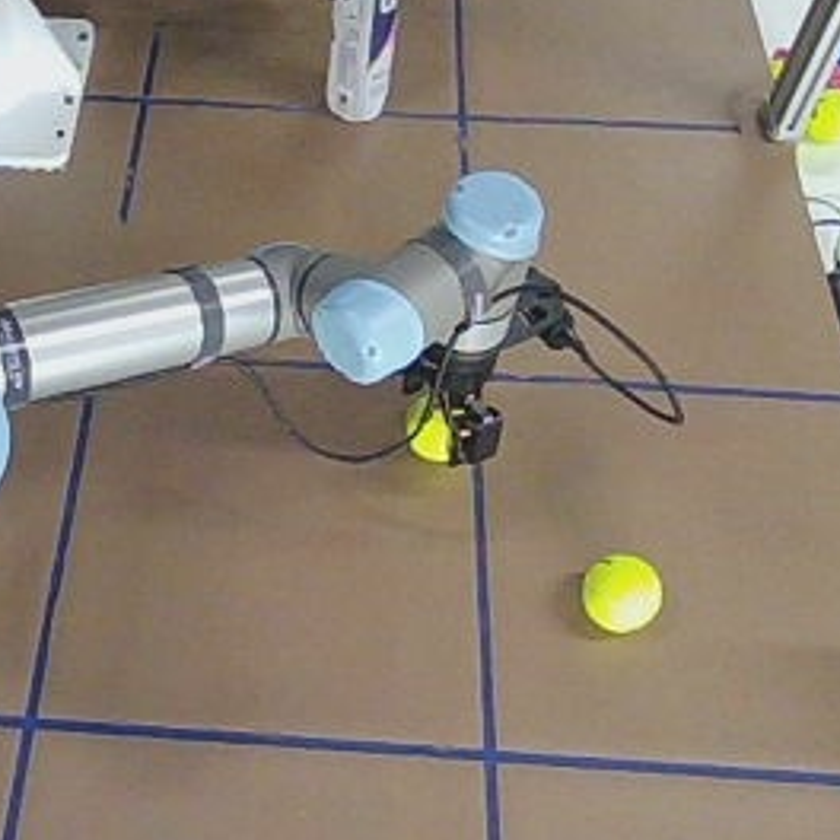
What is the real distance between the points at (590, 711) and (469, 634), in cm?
12.1
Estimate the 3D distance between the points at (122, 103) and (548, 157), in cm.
53.1
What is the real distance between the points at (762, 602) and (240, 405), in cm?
53.3
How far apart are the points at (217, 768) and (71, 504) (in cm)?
29.8
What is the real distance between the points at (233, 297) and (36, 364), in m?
0.172
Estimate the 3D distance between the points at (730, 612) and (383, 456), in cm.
35.2
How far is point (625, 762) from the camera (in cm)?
100.2
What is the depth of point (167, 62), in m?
1.519
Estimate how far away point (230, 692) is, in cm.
103.7
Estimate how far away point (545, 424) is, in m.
1.200
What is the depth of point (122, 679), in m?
1.044
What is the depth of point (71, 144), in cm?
141.5
